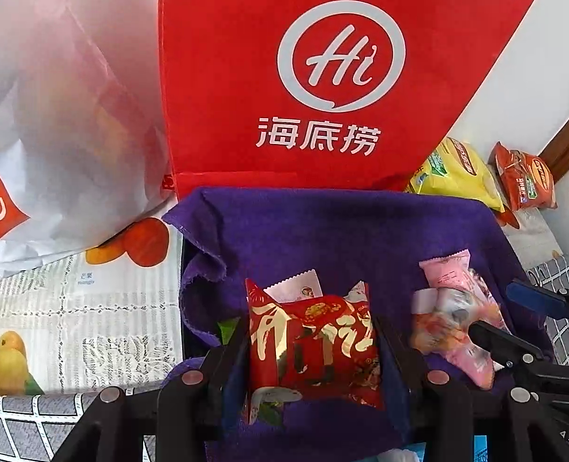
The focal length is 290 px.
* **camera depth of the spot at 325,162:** 0.228 m
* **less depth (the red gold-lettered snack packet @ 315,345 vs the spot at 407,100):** the red gold-lettered snack packet @ 315,345
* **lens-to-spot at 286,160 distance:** 0.223 m
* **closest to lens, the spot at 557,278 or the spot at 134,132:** the spot at 134,132
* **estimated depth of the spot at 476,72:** 0.156 m
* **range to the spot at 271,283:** 0.223 m
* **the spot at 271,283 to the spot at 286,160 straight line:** 0.097 m
